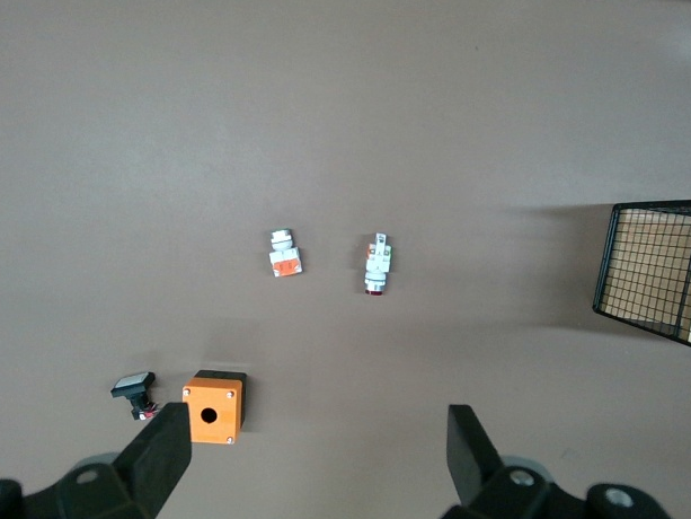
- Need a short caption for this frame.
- Small parts and wire basket on grey surface
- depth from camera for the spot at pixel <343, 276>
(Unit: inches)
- The spot at pixel <343, 276> sits 24.4 inches from the camera.
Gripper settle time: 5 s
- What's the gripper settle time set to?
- The gripper settle time is 5 s.
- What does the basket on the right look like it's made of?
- It looks like black wire mesh, probably metal.
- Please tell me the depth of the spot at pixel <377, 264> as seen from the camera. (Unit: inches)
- The range from the camera to the spot at pixel <377, 264> is 22.9 inches.
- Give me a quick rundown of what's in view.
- A plain grey surface has two small white parts with orange bits near the middle, and an orange box with a dark hole next to a small black part at lower left. A black wire basket is cut off by the right edge. Dark gripper fingers come in from the bottom.
